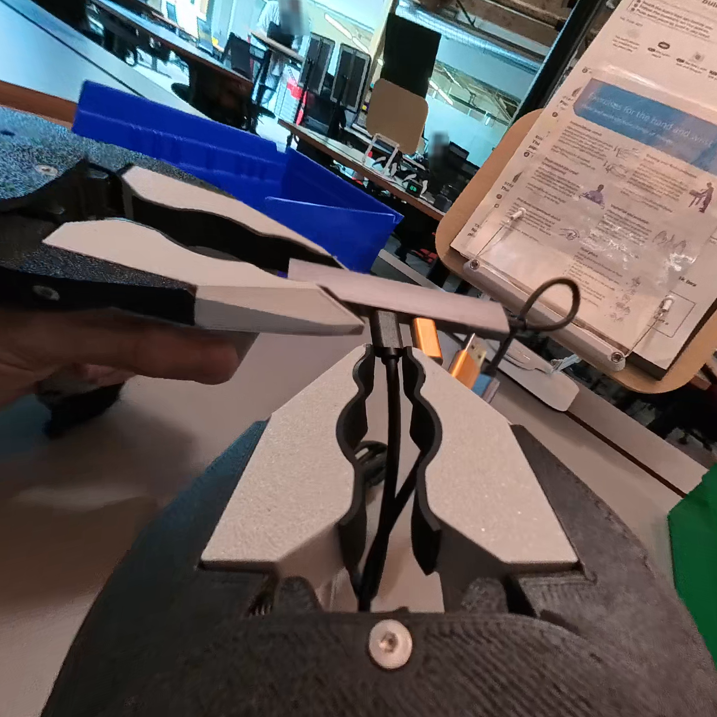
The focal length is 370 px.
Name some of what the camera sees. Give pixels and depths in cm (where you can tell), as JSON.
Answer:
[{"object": "hub", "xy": [407, 297], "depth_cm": 16.8}, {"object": "thin black lead", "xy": [577, 302], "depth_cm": 29.7}, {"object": "blue bin", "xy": [252, 179], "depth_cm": 55.6}, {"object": "black cable plug", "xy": [385, 333]}]

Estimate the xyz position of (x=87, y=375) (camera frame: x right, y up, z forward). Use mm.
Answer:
(-114, -9, 169)

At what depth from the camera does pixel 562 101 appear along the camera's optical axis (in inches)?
18.45

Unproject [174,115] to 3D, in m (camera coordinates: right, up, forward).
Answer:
(-0.191, 0.253, 0.435)

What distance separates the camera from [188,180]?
172 mm

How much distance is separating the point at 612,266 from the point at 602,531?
45.3cm

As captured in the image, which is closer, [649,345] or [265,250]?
[265,250]

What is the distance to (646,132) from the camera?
0.432 meters

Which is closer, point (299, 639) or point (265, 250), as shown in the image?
point (299, 639)

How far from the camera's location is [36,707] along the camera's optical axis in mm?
116

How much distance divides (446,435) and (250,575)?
0.050m

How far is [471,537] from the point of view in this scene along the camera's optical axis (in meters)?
0.063

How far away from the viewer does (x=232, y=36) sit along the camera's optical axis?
394.6 cm

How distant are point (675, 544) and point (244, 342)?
41.2cm

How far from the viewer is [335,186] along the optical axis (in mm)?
566

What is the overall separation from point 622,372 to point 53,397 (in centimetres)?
48.7

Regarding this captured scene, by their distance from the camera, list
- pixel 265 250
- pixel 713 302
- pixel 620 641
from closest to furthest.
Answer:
pixel 620 641 < pixel 265 250 < pixel 713 302

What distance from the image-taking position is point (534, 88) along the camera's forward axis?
76.3cm
